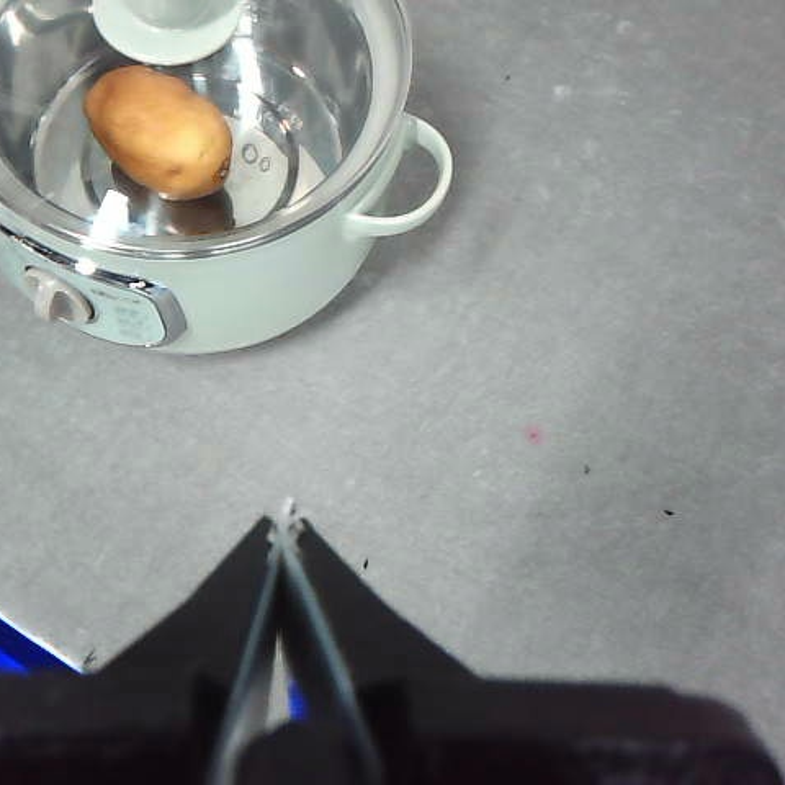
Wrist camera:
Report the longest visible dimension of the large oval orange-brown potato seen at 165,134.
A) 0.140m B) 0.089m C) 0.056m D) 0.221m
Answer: B
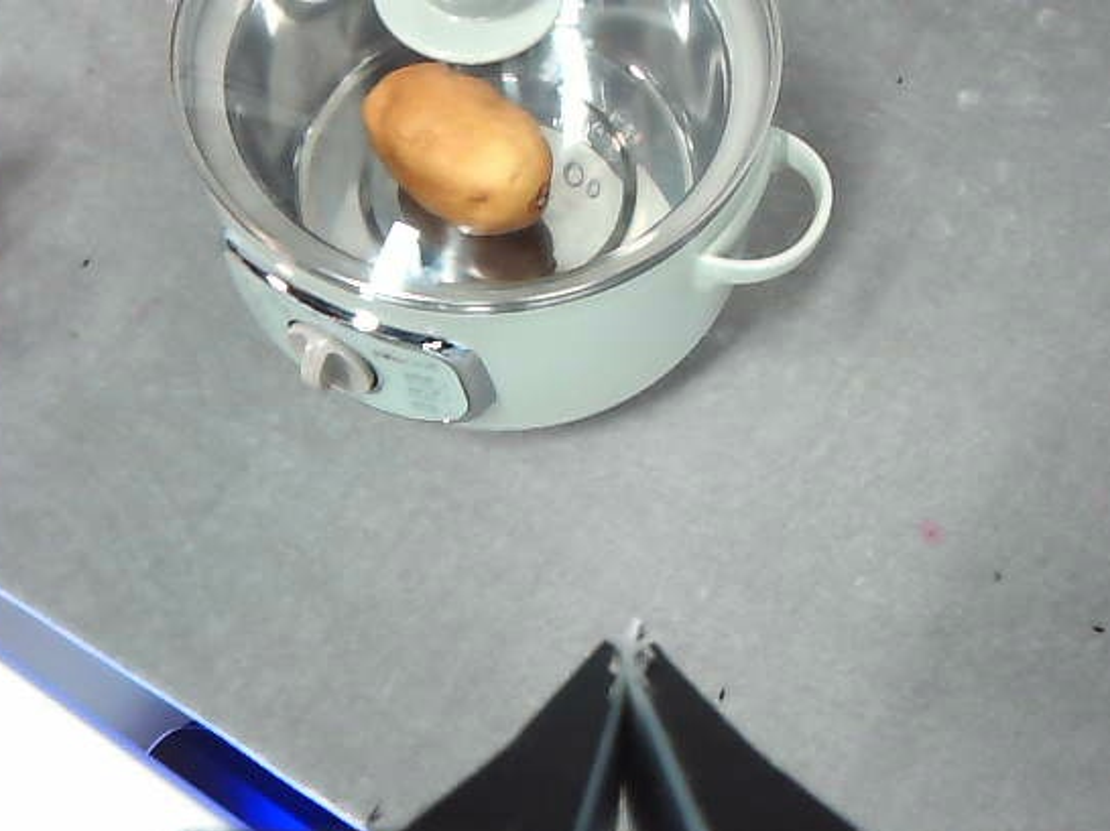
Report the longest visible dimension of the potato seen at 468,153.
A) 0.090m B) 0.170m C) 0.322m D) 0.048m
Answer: A
